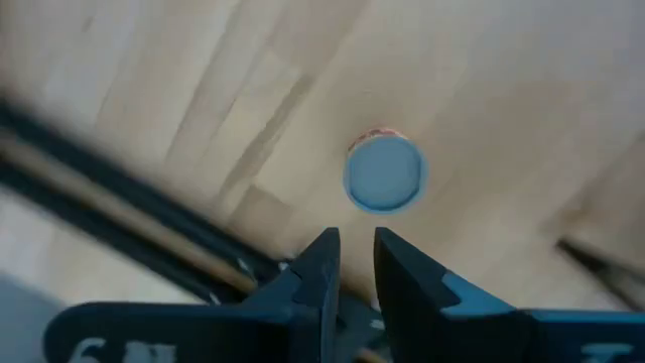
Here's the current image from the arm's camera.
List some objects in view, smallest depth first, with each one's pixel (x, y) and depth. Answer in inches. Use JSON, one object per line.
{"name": "blue round lid container", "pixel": [384, 174], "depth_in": 10.2}
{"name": "black rod", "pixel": [104, 172], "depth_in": 11.8}
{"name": "black rod", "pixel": [601, 268], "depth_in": 12.2}
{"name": "black rod", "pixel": [97, 224], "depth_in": 12.3}
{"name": "black metal rail", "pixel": [361, 326], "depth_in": 12.7}

